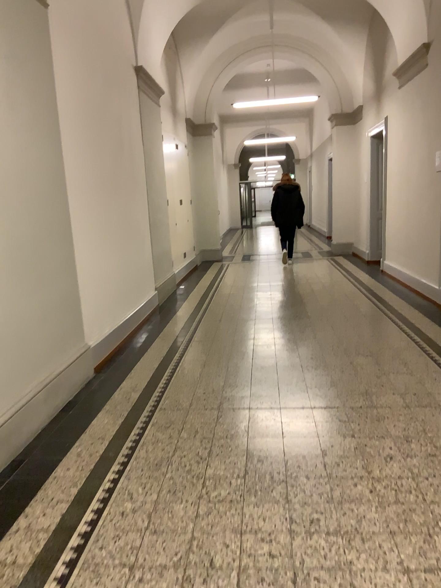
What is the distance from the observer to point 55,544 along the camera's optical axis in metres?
1.94

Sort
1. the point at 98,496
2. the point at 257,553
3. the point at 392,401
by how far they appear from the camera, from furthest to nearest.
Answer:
the point at 392,401, the point at 98,496, the point at 257,553

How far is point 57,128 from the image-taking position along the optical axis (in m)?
3.63

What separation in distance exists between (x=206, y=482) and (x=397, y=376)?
74.2 inches

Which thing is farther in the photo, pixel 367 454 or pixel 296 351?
pixel 296 351

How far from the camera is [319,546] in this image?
74.3 inches

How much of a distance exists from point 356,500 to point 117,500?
108 centimetres

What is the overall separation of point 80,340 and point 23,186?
1.35 m

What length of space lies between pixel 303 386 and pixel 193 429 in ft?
3.20

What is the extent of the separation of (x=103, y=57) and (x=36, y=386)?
3.01 metres

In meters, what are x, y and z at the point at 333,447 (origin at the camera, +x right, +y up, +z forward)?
(0.61, -0.86, 2.63)

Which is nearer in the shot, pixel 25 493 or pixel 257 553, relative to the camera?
pixel 257 553

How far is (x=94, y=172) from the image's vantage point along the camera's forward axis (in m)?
4.29

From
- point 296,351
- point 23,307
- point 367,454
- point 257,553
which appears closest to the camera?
point 257,553

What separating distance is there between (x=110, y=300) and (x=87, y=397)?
4.52 feet

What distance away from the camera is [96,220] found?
4320 millimetres

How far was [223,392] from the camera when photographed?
135 inches

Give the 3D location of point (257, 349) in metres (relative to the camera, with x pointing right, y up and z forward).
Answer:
(0.34, -0.55, 4.38)

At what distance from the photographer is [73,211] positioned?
384 cm

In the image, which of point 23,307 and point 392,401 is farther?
point 392,401

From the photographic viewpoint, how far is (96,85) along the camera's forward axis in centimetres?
433

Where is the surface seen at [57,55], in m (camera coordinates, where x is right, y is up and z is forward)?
(-1.26, 1.81, 3.81)

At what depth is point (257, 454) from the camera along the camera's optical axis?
2.60 m
